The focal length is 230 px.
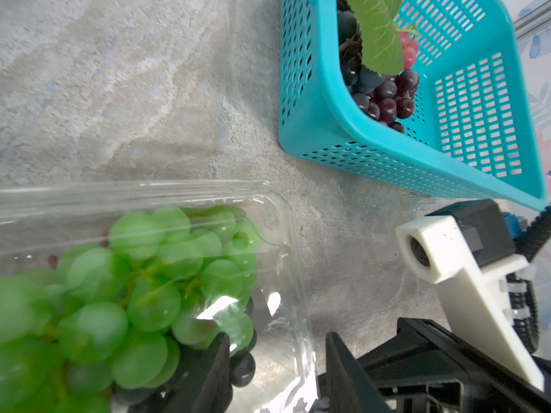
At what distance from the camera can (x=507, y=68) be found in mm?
307

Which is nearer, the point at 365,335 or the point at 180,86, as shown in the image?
the point at 180,86

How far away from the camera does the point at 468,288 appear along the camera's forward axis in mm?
104

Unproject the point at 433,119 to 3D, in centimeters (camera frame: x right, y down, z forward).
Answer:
(24.9, -12.8, 36.3)

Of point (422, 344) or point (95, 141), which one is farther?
point (95, 141)

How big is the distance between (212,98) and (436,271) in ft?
0.616

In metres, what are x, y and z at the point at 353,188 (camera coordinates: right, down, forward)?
(0.087, -0.019, 0.258)

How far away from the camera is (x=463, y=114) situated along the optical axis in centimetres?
33.7

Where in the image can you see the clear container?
[274, 214]

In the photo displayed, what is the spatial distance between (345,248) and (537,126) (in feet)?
2.139

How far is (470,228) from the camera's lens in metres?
0.109

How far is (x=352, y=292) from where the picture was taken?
23.3 centimetres

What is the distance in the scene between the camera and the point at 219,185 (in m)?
0.182

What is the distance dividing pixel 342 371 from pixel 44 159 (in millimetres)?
181

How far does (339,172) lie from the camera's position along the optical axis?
0.251 meters

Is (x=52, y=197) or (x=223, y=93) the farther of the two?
(x=223, y=93)

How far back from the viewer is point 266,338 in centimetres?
18.1

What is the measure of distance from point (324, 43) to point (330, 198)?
5.80 inches
